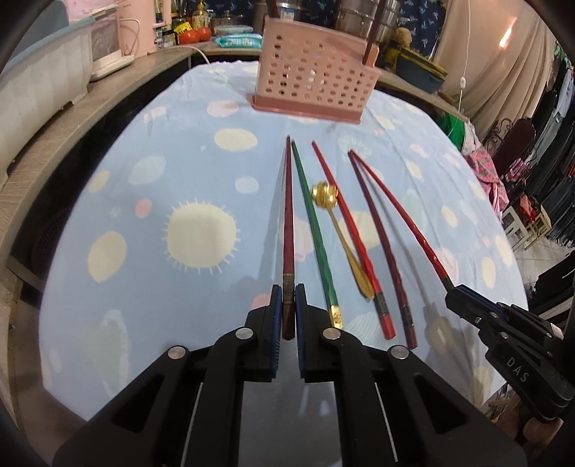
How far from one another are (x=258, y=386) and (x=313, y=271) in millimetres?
97

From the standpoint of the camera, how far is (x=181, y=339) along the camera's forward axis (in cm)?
12.5

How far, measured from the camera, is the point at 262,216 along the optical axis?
0.630 feet

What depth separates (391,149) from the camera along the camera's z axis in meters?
0.300

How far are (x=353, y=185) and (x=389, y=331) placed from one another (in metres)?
0.157

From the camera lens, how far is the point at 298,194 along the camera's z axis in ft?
0.700

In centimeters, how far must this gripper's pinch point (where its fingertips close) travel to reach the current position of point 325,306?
4.4

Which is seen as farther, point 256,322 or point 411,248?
point 411,248

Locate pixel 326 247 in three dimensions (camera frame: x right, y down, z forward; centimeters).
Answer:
(3.3, 1.2, 18.7)

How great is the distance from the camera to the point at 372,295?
0.166 m

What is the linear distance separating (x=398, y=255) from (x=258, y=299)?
5.43 inches

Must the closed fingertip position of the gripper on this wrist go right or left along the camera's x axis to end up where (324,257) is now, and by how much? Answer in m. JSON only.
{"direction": "right", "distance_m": 0.030}

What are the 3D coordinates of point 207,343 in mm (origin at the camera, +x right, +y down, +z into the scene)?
(-54, 74, 128)

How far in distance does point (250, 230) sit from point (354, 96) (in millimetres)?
276

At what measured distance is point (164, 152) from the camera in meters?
0.215

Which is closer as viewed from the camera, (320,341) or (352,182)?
(320,341)

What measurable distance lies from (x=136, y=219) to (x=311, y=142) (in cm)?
22.1

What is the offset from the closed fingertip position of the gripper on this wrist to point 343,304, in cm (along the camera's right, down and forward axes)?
(4.3, 2.1, 3.1)

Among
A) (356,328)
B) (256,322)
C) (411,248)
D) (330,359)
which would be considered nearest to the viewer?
(330,359)

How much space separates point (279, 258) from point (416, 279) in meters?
0.133

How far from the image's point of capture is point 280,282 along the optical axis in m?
0.164

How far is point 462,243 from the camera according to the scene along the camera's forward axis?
22.3 cm

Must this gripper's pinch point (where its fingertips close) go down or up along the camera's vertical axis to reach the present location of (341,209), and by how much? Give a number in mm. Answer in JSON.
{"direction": "up", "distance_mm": 58}

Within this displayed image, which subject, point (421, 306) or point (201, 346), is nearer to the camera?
point (201, 346)

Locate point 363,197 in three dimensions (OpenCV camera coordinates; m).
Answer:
(0.082, -0.039, 0.228)

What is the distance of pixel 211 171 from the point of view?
0.691 feet

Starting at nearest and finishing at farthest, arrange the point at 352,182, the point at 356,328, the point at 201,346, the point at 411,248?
the point at 201,346 < the point at 356,328 < the point at 411,248 < the point at 352,182
